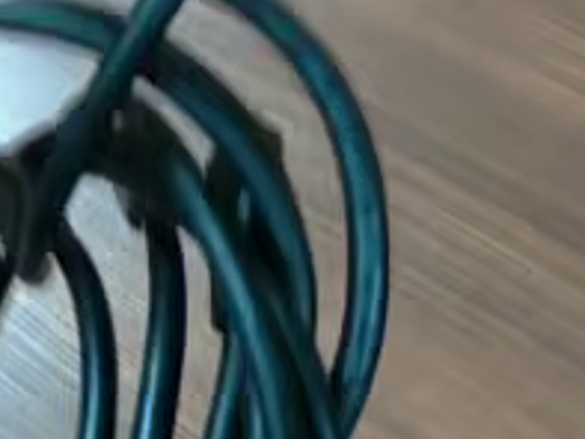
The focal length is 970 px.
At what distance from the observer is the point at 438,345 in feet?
1.232

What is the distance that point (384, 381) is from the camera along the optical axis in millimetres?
369

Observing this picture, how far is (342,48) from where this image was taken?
0.430 metres

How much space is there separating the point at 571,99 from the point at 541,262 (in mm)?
77

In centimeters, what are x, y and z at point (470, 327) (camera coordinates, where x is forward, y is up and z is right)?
(37.9, -4.0, 6.5)

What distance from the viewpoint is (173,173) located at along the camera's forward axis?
13.7cm

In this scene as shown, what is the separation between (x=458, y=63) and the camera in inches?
16.87

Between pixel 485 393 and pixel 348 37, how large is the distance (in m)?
0.164

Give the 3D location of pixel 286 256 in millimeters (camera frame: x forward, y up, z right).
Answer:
(136, -5, -1)

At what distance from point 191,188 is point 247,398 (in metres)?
0.030

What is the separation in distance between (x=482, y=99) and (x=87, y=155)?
305mm

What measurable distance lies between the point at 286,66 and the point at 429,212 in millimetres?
90

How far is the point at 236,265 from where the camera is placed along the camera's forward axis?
0.129m

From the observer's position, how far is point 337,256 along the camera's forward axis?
38.7 centimetres

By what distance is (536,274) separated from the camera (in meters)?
0.389

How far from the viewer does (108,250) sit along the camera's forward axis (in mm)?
383

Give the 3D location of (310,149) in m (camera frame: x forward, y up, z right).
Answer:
(0.408, 0.029, 0.006)
